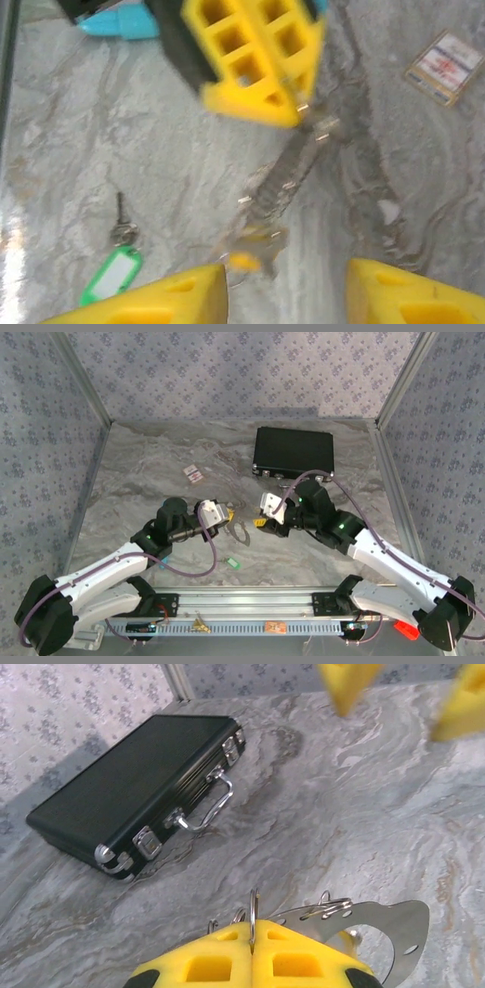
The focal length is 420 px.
[INFO] sideways move to the teal pen @ (136, 24): 5.2 in to the left
[INFO] the teal pen @ (136, 24) along-axis distance ahead of gripper: 12.4 in
